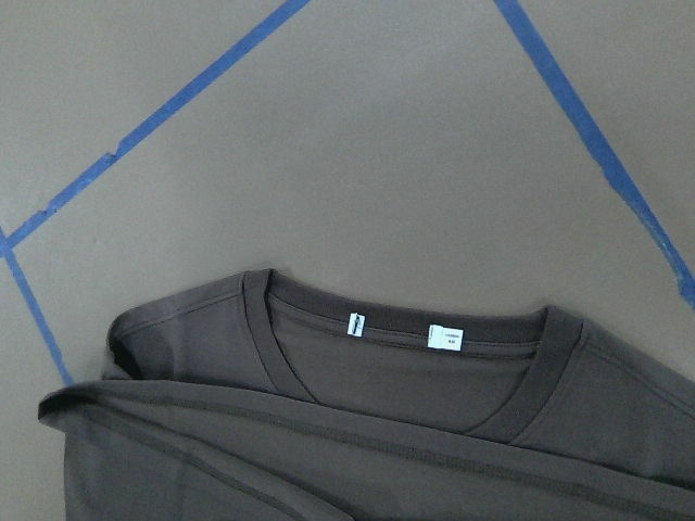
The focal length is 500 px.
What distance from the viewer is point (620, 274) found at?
26.2 centimetres

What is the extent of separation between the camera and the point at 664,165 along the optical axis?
253 millimetres

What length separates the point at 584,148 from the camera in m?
0.264

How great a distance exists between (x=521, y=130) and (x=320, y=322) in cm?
16.2

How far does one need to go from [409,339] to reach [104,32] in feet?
0.982

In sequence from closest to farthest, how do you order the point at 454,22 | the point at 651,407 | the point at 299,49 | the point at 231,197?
1. the point at 651,407
2. the point at 454,22
3. the point at 299,49
4. the point at 231,197

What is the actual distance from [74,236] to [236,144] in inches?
5.91

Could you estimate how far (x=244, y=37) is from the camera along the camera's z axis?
0.321m

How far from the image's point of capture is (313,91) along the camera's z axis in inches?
12.16

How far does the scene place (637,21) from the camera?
25.2cm

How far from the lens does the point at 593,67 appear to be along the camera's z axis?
260 millimetres

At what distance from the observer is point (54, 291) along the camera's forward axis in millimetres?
382

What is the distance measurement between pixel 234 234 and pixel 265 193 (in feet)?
0.116

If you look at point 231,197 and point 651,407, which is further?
point 231,197

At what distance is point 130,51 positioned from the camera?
0.347m

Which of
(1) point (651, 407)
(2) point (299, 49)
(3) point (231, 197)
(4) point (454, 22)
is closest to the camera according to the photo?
(1) point (651, 407)

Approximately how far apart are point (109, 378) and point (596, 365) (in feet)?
1.035

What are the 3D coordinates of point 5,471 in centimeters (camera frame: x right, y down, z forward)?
(-28.2, 17.5, 41.0)

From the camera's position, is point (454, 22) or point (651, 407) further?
point (454, 22)

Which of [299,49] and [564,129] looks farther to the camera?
[299,49]

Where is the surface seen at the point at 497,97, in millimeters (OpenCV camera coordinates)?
(82, -89, 276)

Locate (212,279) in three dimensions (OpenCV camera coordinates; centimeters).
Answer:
(-9.2, 1.4, 33.8)

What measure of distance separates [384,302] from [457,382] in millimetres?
63
